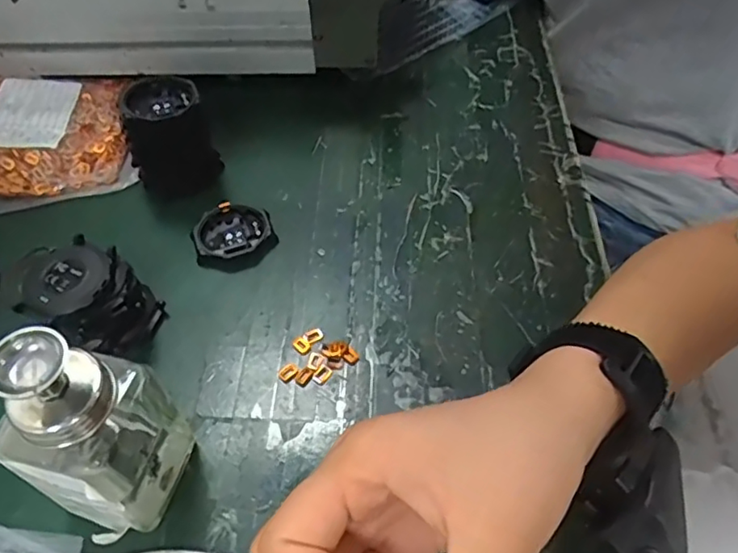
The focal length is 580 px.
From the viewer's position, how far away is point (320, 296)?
14.34 inches

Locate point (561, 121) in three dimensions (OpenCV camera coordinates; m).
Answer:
(0.151, -0.122, 0.455)

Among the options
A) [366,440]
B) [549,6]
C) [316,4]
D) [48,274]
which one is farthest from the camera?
[549,6]

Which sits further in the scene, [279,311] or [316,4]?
[316,4]

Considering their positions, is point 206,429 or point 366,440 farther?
point 206,429

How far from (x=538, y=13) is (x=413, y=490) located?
513mm

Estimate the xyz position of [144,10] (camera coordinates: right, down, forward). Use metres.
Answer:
(-0.169, -0.199, 0.426)

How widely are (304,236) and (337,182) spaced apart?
2.15 inches

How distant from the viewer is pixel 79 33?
1.452 ft

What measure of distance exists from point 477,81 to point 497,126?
6.2 centimetres

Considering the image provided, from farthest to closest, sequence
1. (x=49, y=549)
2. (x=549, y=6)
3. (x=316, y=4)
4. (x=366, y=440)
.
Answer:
(x=549, y=6) > (x=316, y=4) > (x=49, y=549) > (x=366, y=440)

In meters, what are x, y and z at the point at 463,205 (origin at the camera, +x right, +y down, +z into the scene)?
(0.067, -0.050, 0.408)

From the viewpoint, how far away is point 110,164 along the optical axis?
435 mm

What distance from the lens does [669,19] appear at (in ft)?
1.547

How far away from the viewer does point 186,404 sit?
319 mm

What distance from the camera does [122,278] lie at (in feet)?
1.063

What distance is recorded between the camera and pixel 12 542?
0.900 feet

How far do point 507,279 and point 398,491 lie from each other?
0.702ft

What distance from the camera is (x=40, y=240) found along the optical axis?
393mm

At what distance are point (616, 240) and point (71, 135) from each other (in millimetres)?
524

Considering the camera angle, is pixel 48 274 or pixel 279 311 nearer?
pixel 48 274

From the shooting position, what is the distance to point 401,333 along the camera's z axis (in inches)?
13.66

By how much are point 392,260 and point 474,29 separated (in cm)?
29.3
